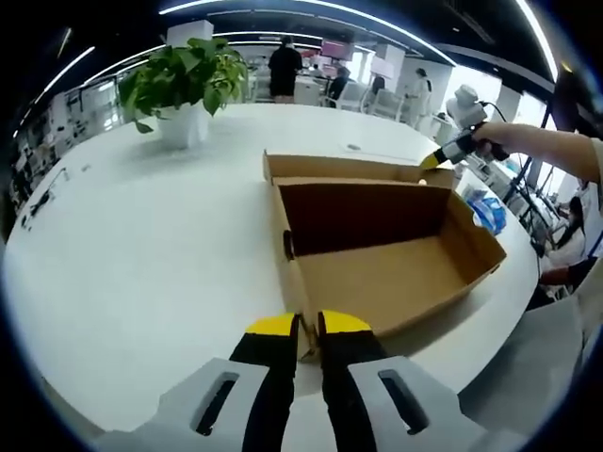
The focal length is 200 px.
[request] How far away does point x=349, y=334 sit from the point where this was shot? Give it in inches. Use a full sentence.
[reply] In this image, the depth of point x=349, y=334 is roughly 3.1 in.
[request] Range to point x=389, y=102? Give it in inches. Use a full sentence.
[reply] Relative to the camera, point x=389, y=102 sits at a depth of 103.4 in.
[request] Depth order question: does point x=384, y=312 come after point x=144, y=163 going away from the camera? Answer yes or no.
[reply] no
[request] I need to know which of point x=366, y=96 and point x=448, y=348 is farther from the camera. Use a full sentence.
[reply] Measured from the camera, the farther of point x=366, y=96 and point x=448, y=348 is point x=366, y=96.
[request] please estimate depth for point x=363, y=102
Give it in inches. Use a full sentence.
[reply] The distance from the camera to point x=363, y=102 is 92.9 in.
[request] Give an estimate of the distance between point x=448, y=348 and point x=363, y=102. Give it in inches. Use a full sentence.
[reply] Point x=363, y=102 lies at a distance from point x=448, y=348 of about 116.1 in.
